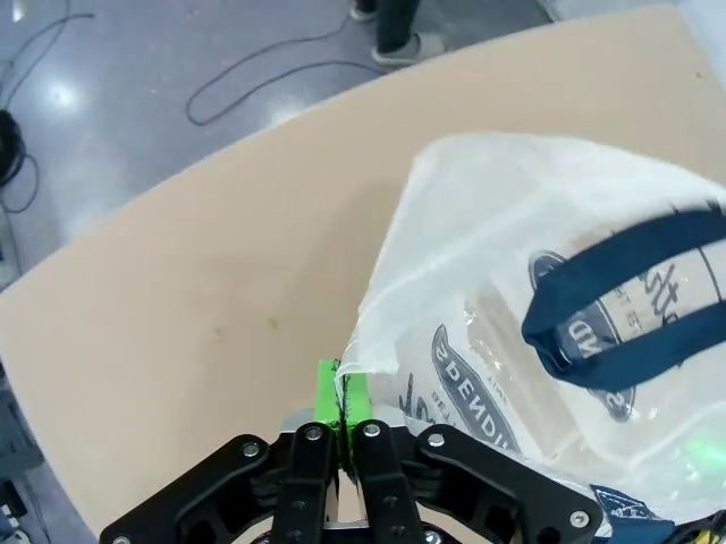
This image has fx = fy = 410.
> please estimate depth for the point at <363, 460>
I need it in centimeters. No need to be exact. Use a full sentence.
Looking through the camera, the point at <363, 460> is about 9 cm away.
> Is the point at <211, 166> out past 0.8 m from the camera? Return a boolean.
False
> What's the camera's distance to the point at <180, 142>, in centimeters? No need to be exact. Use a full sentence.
In this image, the depth of the point at <180, 142> is roughly 129 cm.
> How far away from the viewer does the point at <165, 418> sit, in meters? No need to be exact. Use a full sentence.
The point at <165, 418> appears at a camera distance of 0.40 m.
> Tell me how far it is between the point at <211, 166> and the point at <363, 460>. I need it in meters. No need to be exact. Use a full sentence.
Between the point at <211, 166> and the point at <363, 460>, the distance is 0.39 m.
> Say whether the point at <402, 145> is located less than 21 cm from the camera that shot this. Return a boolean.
False
